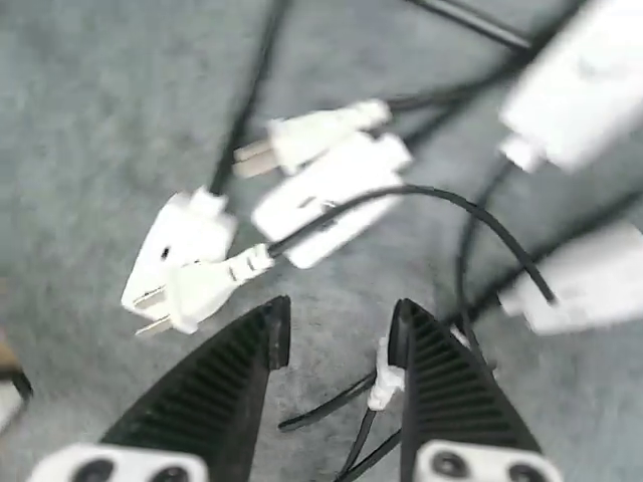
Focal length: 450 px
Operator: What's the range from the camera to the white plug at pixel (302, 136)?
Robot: 14.9 cm from the camera.
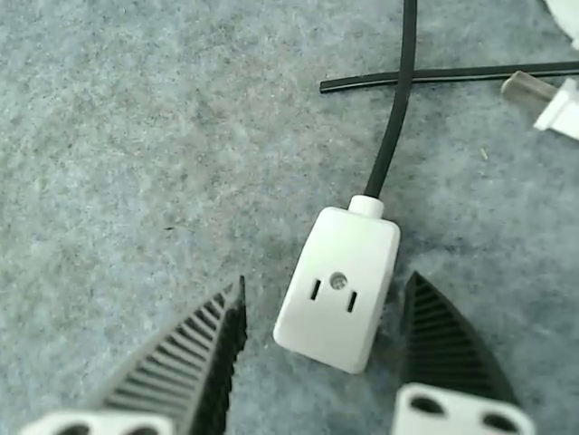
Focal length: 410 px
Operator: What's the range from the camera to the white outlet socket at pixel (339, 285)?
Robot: 12.7 cm from the camera.
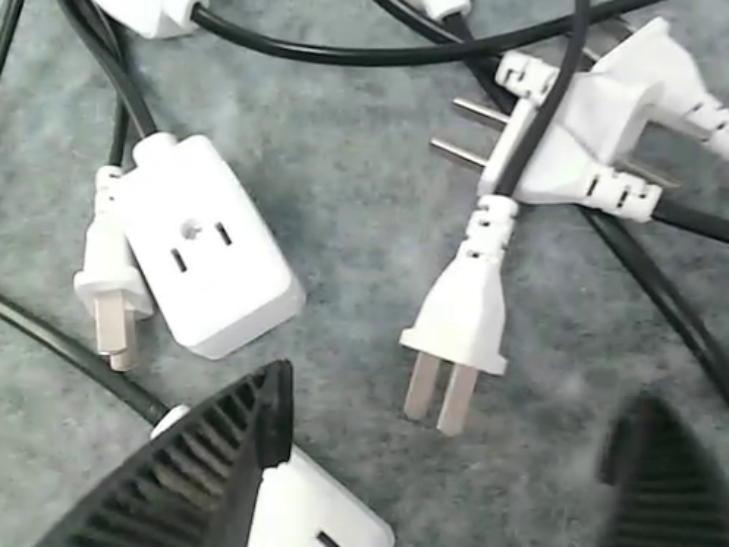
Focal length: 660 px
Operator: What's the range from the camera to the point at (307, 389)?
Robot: 15.6 cm from the camera.
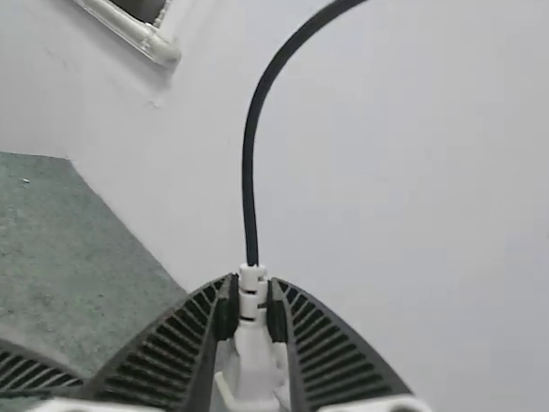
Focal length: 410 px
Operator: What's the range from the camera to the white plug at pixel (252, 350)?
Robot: 11.8 cm from the camera.
